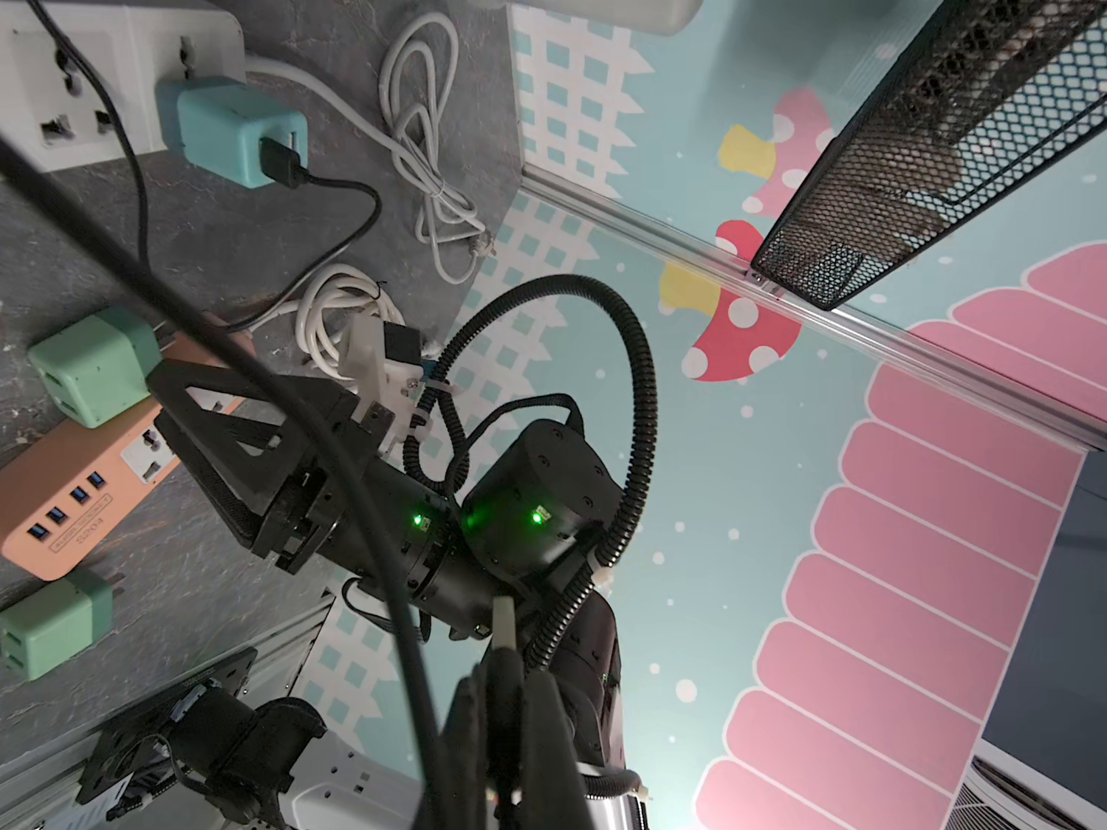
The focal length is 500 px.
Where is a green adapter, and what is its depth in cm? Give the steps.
Position in the image: (55, 622)
Edges: (37, 591), (76, 653)
Size in pixels = √((76 - 37)² + (653 - 591)²) = 73 px
True size ≈ 4.2 cm
Distance from the camera = focal length · true size / size in pixels = 500 · 4.2 / 73 = 28.8 cm
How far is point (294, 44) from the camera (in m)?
0.29
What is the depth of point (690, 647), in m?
0.75
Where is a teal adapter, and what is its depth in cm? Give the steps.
Position in the image: (218, 115)
Edges: (212, 171), (248, 86)
Size in pixels = √((248 - 212)² + (171 - 86)²) = 92 px
True size ≈ 4.0 cm
Distance from the camera = focal length · true size / size in pixels = 500 · 4.0 / 92 = 21.7 cm
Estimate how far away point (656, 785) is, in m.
0.73
